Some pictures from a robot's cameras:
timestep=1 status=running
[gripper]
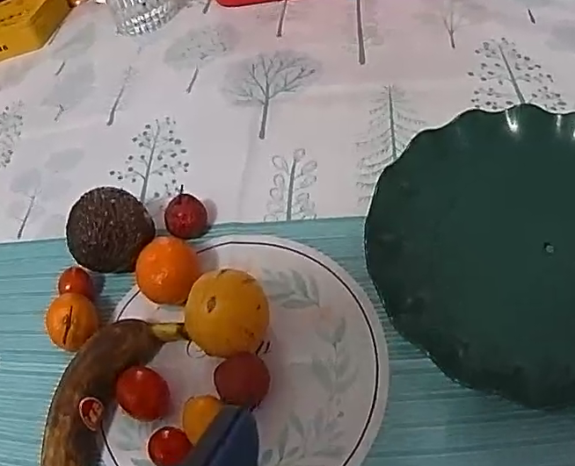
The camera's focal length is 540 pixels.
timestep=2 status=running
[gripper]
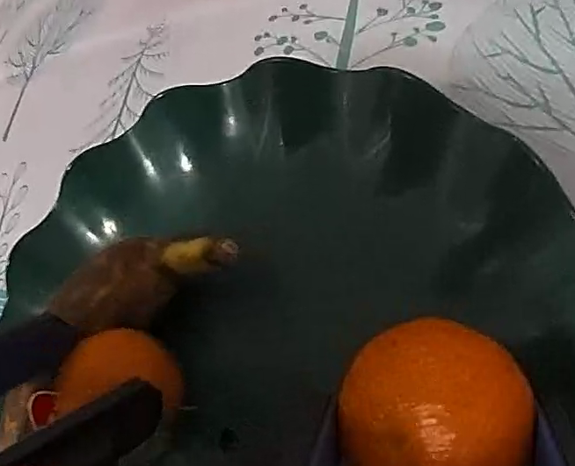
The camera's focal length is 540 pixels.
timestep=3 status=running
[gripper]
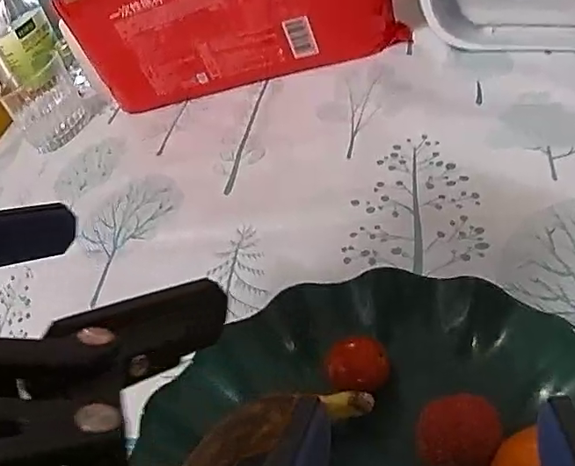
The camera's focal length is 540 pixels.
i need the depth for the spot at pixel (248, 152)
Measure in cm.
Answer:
41.3 cm
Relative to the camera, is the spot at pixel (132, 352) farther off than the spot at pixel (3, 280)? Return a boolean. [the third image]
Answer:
False
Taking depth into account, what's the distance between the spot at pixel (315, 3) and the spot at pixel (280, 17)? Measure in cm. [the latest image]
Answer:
3.2 cm
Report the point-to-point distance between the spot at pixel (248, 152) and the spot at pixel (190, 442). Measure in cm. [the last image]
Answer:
23.3 cm
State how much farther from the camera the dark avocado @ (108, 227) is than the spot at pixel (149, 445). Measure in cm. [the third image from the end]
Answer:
6.0 cm
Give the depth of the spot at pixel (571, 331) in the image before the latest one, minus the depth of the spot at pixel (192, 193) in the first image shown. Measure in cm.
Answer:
-31.7 cm
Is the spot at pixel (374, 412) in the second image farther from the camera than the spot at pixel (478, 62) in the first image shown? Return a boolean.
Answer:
False
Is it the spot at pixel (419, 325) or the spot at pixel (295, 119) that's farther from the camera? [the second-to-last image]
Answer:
The spot at pixel (295, 119)
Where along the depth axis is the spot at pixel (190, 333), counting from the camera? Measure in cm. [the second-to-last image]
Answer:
17.8 cm
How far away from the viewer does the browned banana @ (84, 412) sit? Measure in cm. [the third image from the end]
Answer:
31.1 cm
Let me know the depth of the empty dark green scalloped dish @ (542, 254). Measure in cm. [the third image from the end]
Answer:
32.6 cm
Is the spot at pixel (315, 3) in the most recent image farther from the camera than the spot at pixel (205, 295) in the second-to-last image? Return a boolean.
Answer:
True
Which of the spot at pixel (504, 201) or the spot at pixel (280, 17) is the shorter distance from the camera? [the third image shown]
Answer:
The spot at pixel (504, 201)
